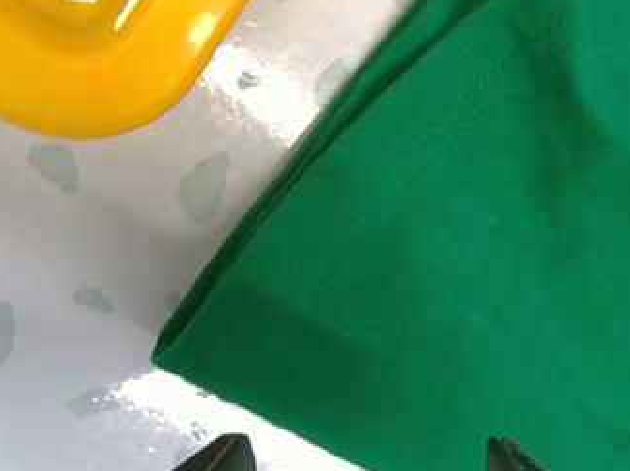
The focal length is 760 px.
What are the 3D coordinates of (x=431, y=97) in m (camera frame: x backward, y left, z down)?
(-0.181, -0.028, -0.032)

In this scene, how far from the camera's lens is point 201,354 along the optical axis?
0.178m

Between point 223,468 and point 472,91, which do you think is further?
point 472,91

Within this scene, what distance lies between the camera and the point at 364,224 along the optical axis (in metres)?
0.183

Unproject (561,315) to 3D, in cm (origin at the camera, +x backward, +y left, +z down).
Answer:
(-20.7, -7.0, 2.3)

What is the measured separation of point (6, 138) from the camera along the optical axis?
164mm

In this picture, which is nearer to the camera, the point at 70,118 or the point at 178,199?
the point at 70,118

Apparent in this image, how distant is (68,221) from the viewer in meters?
0.170

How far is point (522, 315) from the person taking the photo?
0.204 metres

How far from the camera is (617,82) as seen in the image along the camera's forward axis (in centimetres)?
19.7

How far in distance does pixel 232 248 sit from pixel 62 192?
0.124 feet

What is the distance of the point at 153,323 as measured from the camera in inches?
7.08

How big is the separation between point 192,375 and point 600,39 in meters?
0.133

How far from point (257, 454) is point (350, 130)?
0.086 m

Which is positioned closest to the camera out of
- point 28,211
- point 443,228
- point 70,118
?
point 70,118

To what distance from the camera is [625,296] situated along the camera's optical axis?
8.34 inches

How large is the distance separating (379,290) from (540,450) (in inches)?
2.99

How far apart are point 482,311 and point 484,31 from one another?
7.1 centimetres

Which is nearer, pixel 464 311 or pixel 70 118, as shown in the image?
pixel 70 118

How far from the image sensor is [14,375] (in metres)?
0.174

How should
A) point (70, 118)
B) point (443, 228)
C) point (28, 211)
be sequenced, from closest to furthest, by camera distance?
1. point (70, 118)
2. point (28, 211)
3. point (443, 228)

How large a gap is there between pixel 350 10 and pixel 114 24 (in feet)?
0.260

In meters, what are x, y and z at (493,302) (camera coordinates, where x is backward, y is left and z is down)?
(-0.201, -0.049, 0.018)
